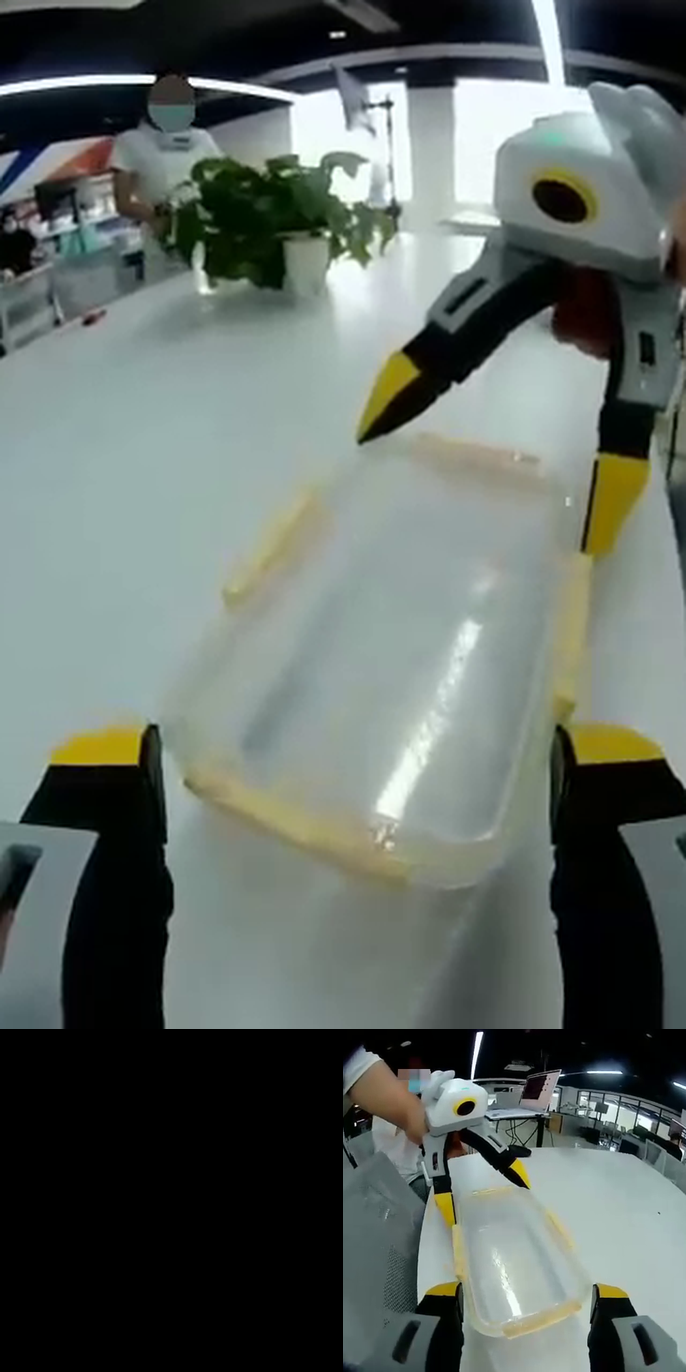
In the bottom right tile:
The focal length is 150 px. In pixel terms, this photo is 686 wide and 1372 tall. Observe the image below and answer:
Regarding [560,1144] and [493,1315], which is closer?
[493,1315]

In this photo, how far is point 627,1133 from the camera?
3.15 m

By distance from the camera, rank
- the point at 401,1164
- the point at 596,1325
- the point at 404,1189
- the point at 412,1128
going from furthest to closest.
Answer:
the point at 401,1164 > the point at 404,1189 > the point at 412,1128 > the point at 596,1325

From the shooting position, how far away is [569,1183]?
381mm

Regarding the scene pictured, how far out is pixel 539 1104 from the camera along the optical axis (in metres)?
0.60

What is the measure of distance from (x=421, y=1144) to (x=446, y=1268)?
0.613ft

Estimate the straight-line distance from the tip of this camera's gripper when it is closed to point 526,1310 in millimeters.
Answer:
54

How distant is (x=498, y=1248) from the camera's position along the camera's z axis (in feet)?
0.65

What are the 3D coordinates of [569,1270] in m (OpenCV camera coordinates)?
(0.068, 0.087, 0.166)

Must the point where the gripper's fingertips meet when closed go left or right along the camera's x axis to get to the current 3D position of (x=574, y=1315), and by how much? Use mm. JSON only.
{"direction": "right", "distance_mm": 50}

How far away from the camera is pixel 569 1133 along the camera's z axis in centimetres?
420.9

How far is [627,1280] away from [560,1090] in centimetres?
680.7

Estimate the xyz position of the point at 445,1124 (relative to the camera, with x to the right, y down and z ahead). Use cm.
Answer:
(-8.4, -9.3, 15.2)

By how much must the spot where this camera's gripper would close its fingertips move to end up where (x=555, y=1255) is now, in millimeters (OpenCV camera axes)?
(34, 8, 63)

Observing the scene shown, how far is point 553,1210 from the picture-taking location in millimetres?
293

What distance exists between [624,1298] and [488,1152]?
0.764 feet

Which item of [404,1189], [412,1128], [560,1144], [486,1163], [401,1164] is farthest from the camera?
[560,1144]

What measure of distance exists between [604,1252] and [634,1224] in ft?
0.46

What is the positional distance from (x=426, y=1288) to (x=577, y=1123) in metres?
5.13

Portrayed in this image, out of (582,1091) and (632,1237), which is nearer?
(632,1237)

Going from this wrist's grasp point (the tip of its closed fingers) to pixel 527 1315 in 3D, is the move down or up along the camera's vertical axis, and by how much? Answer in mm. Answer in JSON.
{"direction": "down", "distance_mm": 56}

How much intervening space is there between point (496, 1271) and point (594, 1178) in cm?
40.7

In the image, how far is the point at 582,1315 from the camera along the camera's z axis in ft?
0.43

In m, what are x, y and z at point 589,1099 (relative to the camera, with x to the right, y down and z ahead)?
(2.753, -3.986, 4.322)

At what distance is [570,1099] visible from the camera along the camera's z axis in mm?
4749

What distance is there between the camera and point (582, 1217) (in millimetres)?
277
